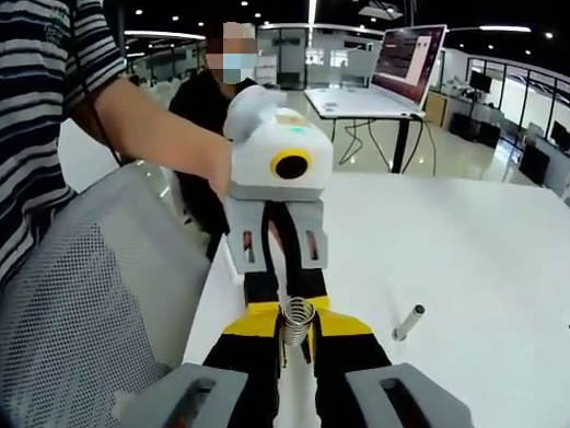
> Which is nearest the camera out of pixel 336,48 and pixel 462,270?
pixel 462,270
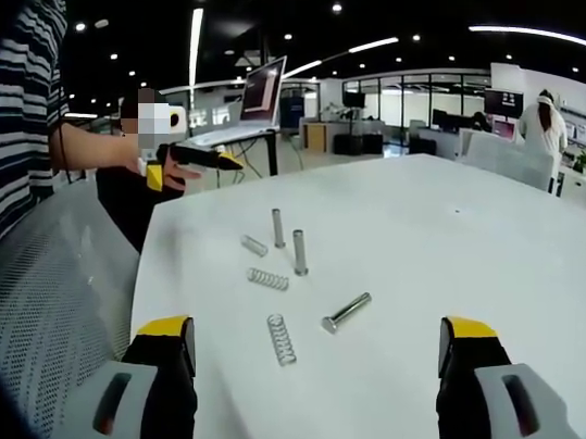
> Which is nearest the camera out of pixel 410,293 and pixel 432,134?
pixel 410,293
